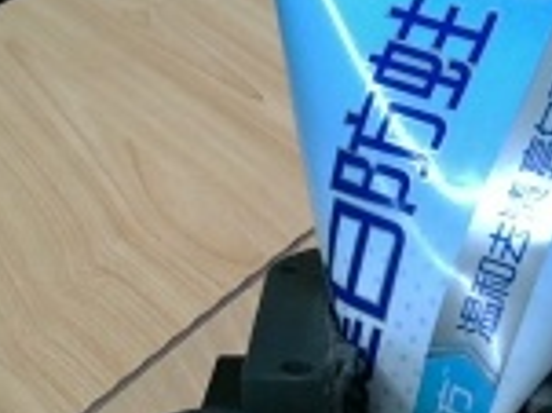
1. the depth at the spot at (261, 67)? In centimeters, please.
37.7 cm
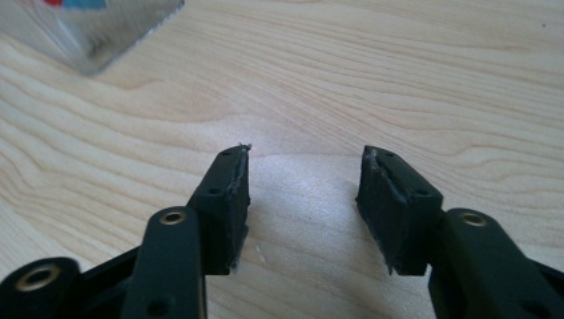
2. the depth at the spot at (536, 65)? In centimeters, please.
13.9 cm
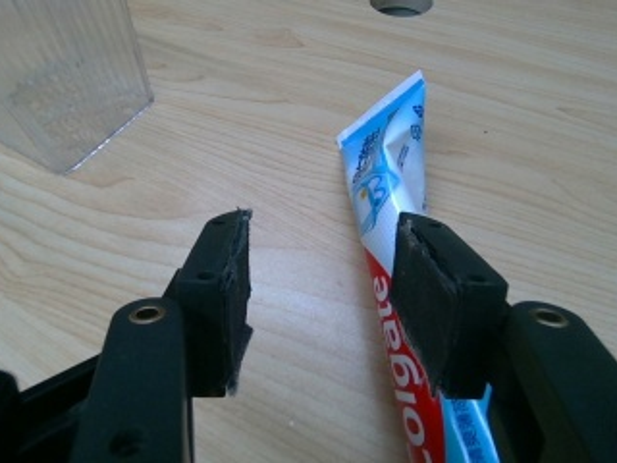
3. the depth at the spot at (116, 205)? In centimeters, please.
22.0 cm
